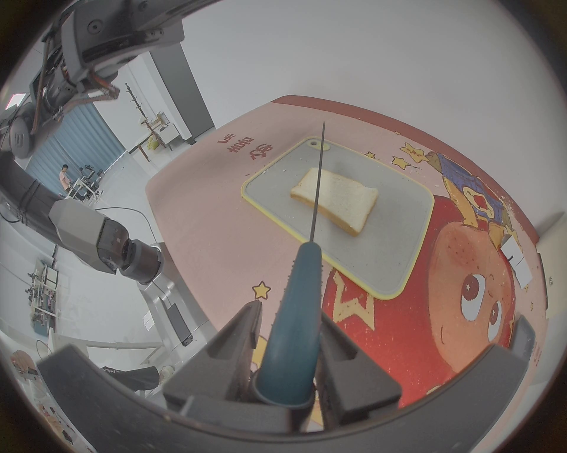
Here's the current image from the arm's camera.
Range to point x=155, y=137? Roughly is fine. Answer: 2223 mm
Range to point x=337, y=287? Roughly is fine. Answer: 150 mm
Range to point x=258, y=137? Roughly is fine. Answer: 324 mm
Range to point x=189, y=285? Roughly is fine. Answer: 173 mm
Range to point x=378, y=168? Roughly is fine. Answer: 221 mm
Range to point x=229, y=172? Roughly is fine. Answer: 270 mm
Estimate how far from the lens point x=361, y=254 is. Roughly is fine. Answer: 160 mm
